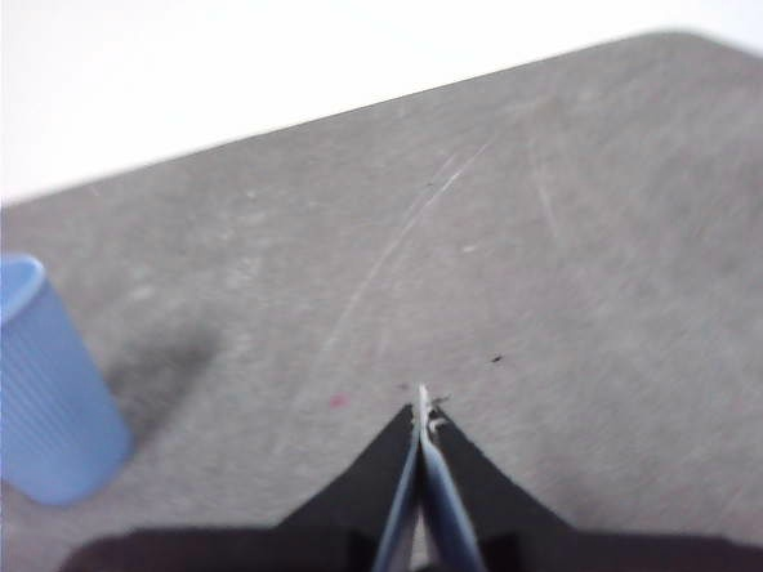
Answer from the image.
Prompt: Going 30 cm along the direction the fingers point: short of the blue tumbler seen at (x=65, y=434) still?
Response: no

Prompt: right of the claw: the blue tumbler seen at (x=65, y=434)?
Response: no

